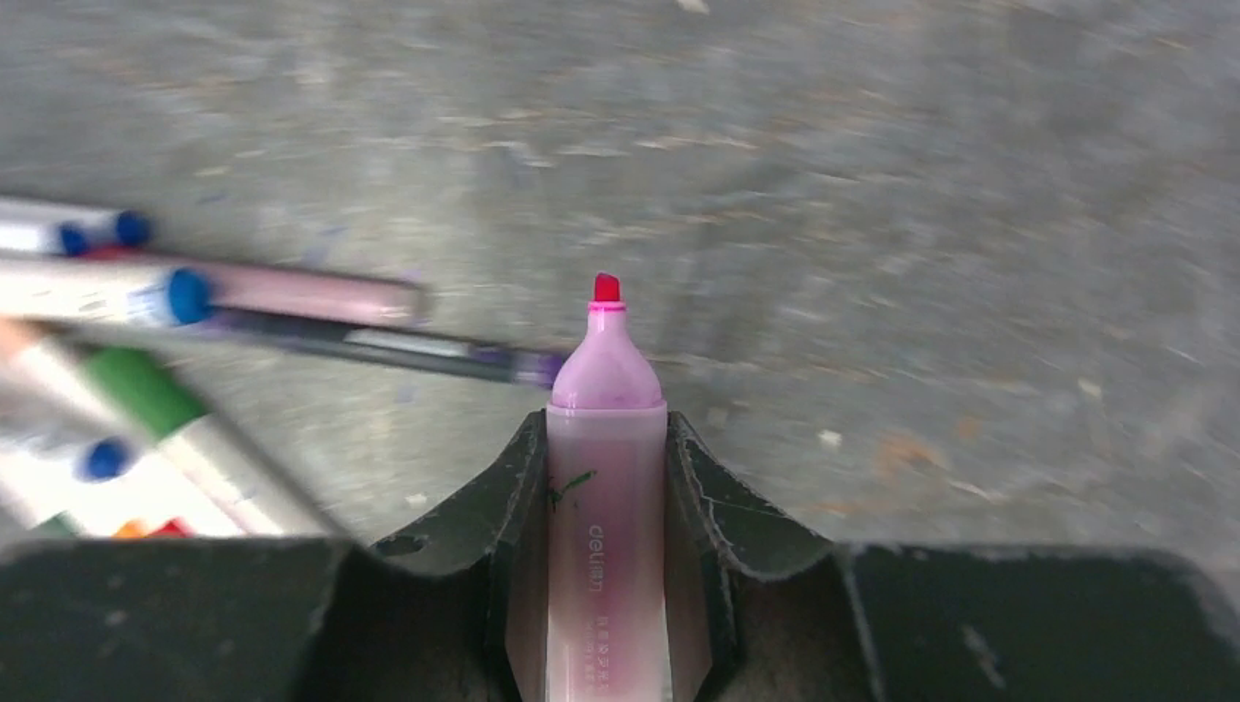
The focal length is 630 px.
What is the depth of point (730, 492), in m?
0.094
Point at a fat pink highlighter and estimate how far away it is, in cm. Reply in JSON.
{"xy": [609, 408], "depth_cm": 11.9}
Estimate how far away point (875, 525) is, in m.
0.185
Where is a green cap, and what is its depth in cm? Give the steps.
Position in the image: (126, 373)
Edge pixels: (100, 349), (183, 425)
Apparent size = √((183 − 100)² + (425 − 349)²) = 113 px
True size ≈ 3.1 cm
Distance = focal length × true size / apparent size = 630 × 3.1 / 113 = 17.3 cm
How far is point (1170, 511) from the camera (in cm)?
18.1
